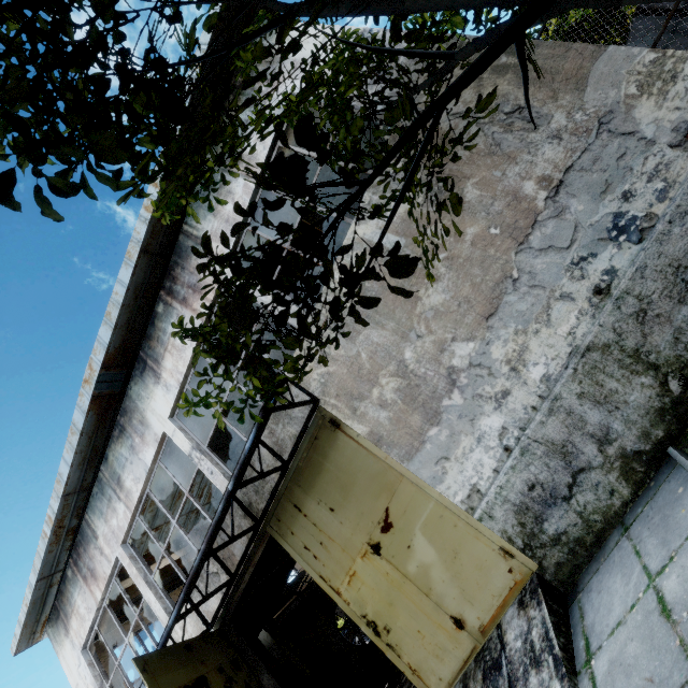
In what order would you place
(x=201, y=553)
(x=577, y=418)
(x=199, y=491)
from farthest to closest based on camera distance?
1. (x=199, y=491)
2. (x=201, y=553)
3. (x=577, y=418)

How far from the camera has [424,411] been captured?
5.45 m

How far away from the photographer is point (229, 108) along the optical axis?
1.72 meters

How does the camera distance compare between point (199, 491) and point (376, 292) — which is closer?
point (376, 292)

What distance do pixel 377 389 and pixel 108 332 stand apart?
7.14 metres

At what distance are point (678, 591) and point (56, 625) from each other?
16.0m

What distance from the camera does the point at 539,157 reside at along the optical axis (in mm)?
4777

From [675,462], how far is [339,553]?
4992 mm

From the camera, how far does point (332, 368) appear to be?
6.28 m

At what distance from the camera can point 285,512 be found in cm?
667

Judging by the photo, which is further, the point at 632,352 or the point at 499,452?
the point at 499,452

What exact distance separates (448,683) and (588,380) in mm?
4902

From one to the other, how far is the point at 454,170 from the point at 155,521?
15226mm

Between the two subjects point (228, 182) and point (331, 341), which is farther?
point (228, 182)

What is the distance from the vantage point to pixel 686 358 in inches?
157

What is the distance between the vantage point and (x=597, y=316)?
14.5 ft

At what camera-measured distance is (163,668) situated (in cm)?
541

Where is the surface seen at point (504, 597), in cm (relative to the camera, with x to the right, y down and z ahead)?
(224, 353, 480)

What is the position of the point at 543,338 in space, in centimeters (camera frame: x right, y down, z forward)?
(272, -8, 469)

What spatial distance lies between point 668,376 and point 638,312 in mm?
821

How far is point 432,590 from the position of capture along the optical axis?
17.3ft

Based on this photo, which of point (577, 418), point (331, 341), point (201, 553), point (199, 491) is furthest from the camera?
point (199, 491)

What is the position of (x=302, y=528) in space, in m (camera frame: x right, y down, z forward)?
(-0.78, 3.46, 6.46)
